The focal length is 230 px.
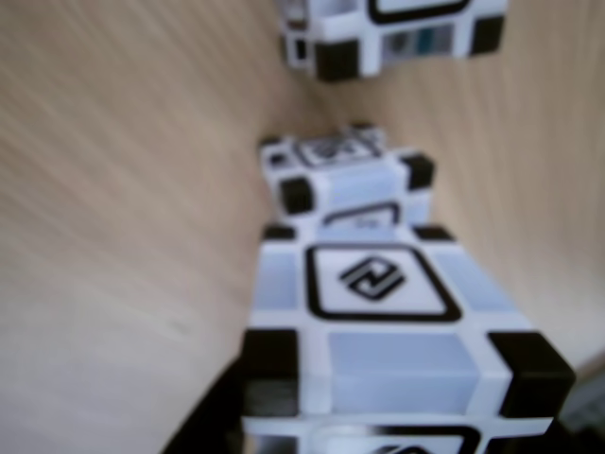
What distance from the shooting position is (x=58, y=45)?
0.095 m

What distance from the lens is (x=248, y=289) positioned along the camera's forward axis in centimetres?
14.8

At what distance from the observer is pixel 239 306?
0.154 m

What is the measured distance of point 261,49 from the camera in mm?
98

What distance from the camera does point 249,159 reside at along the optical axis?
116mm

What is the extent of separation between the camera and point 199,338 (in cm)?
16.8

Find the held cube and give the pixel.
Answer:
[378, 322]

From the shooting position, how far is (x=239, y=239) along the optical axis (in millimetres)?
134
